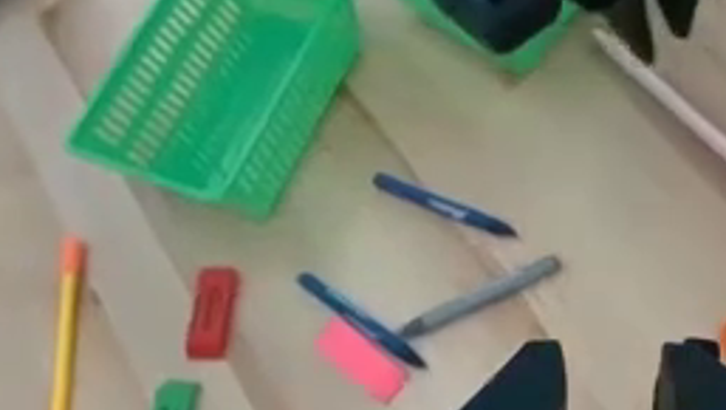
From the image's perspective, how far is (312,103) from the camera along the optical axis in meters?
0.529

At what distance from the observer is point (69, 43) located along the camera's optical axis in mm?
662

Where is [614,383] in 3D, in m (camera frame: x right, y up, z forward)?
(0.118, -0.083, 0.413)

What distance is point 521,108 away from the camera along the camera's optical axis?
499mm

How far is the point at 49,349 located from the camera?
0.552 metres

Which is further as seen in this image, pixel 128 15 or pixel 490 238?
pixel 128 15

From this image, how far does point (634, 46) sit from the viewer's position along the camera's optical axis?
1.355ft

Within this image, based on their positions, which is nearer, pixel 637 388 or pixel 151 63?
pixel 637 388

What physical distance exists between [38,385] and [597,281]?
31.4cm

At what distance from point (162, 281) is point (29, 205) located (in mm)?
120

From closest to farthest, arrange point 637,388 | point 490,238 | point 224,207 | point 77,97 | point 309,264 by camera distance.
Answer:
point 637,388 < point 490,238 < point 309,264 < point 224,207 < point 77,97

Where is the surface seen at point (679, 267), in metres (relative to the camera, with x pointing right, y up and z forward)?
(0.154, -0.030, 0.425)

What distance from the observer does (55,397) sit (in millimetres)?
528

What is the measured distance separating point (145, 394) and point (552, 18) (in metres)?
0.299

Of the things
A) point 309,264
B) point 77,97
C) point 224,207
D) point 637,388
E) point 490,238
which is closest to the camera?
point 637,388

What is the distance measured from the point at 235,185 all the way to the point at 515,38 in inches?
7.44

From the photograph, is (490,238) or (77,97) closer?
(490,238)

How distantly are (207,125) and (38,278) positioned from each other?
0.132 metres

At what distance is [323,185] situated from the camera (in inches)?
20.80

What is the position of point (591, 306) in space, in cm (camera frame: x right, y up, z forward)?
(11.2, -5.0, 43.4)

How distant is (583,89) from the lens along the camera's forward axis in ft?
1.606

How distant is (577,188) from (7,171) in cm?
37.0

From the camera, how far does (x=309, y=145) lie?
544 mm
